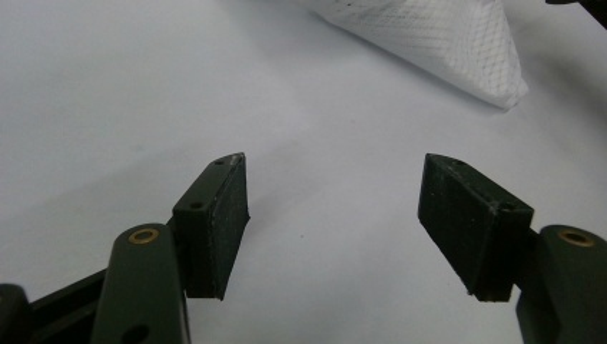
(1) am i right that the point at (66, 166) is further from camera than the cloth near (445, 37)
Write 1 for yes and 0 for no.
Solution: 0
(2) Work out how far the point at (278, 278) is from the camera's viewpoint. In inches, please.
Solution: Somewhere near 5.3 inches.
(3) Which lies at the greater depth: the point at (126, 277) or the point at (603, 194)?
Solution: The point at (603, 194).
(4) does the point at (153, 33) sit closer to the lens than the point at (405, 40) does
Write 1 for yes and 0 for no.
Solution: 1
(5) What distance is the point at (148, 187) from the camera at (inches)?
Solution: I'd estimate 5.1 inches.
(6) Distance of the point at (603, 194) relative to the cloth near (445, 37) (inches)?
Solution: It's about 7.4 inches.
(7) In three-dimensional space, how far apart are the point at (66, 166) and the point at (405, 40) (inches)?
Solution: It comes to 8.0 inches.
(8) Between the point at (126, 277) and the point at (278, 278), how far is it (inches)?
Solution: 3.3 inches or so.
